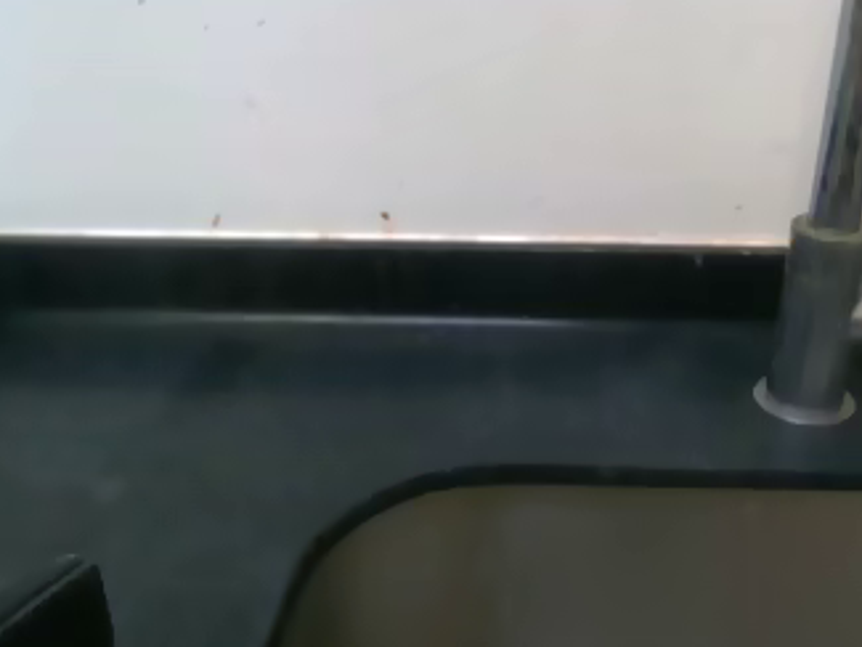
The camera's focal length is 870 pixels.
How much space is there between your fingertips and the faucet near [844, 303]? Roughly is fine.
About 34 cm
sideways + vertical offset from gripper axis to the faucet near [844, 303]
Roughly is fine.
14 cm right / 11 cm down
